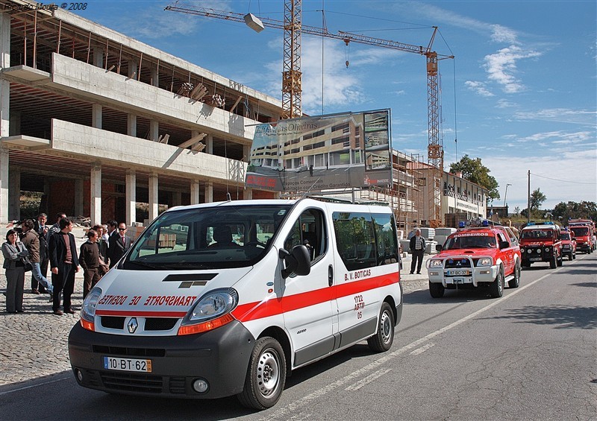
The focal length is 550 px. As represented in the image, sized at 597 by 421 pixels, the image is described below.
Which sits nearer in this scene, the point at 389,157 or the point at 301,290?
the point at 301,290

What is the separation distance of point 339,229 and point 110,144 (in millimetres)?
29340

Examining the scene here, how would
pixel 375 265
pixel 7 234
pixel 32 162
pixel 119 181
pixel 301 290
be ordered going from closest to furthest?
pixel 301 290, pixel 375 265, pixel 7 234, pixel 32 162, pixel 119 181

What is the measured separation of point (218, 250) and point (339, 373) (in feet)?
7.52

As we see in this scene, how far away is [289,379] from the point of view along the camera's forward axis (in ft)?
21.1

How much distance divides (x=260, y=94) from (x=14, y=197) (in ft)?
71.0

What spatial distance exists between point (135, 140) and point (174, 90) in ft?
30.3

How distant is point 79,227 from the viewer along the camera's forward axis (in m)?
31.4

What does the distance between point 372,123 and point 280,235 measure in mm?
25384

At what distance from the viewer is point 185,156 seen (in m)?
39.5

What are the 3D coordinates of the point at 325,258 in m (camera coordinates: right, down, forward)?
(0.31, 0.55, 6.34)

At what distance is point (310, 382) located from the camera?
20.6ft

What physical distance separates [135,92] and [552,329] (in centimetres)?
3093

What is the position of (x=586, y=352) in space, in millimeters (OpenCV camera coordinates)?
(4018, 1980, 7746)

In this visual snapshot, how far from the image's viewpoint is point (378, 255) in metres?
7.96

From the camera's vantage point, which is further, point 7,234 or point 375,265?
point 7,234

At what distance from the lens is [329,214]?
669 centimetres

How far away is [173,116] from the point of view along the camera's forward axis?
3819 centimetres

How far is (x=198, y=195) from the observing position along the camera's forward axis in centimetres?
4325

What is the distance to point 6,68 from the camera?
2862cm

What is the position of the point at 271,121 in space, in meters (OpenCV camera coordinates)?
(-2.59, -8.52, 52.75)

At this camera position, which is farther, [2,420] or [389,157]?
[389,157]

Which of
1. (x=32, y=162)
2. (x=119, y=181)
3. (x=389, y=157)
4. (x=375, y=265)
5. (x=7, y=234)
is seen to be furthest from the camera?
(x=119, y=181)
